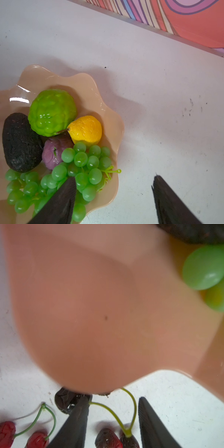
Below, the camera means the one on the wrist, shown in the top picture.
[request] Is the fruit bowl at 86,91 still farther away than 30 cm along the line the tool tip is pointing?
[reply] No.
[request] Looking at the fingertips, which is closer: the purple ball at 52,153 or the lemon at 86,129?
[reply] The lemon.
[request] Checking: how far is the bumpy green ball at 52,112 from my camera right now?
[reply] 18.4 cm.
[request] Estimate how much forward motion is left before the fingertips come level with the avocado at 21,142.
[reply] 9.0 cm.
[request] In the image seen by the wrist camera, must the arm shift upward or downward to aim at the fruit bowl at 86,91?
[reply] Up.
[request] The avocado at 21,142: left or right of the hand?
[reply] Left.
